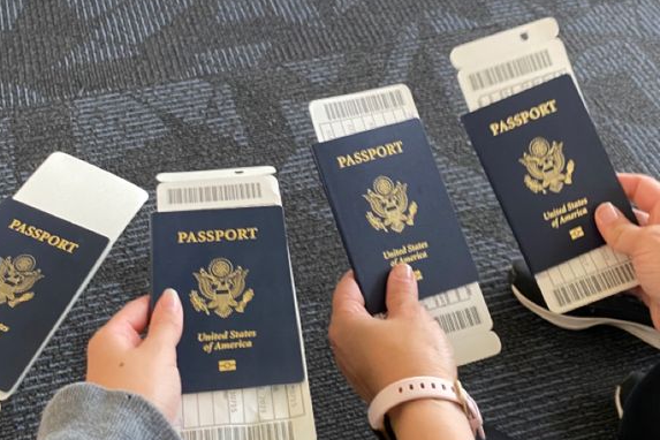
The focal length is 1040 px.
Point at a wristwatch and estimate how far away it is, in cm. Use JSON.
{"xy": [420, 392], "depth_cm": 67.4}
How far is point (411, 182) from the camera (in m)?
0.850
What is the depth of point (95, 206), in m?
0.890
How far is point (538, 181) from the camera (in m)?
0.866
